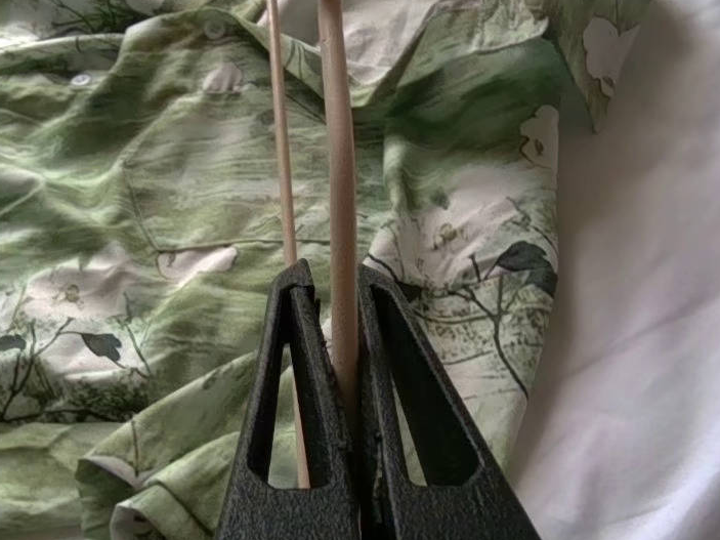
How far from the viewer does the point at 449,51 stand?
11.34 inches

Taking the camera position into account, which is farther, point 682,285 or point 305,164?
point 305,164

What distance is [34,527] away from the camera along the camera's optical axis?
0.787ft

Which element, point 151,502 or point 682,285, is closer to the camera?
point 151,502

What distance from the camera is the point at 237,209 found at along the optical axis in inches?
12.83

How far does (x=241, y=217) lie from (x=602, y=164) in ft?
0.549

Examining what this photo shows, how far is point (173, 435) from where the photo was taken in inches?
9.90

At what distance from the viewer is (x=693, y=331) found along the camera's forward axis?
0.863 feet

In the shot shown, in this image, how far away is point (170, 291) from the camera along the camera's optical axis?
12.00 inches

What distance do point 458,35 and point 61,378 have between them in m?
0.217

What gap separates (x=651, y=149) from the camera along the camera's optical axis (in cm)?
31.5

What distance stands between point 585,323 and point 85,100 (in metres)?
0.286

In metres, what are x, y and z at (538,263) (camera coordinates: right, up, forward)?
(0.068, 0.002, 0.267)

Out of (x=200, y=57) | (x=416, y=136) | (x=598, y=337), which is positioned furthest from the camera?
(x=200, y=57)

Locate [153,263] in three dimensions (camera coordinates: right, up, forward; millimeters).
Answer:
(-101, 3, 316)

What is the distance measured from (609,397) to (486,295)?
5.8cm

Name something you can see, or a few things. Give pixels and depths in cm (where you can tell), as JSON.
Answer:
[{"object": "hanger", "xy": [338, 142]}, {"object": "shirt", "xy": [35, 205], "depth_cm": 32.9}]

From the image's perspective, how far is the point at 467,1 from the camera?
0.291 meters
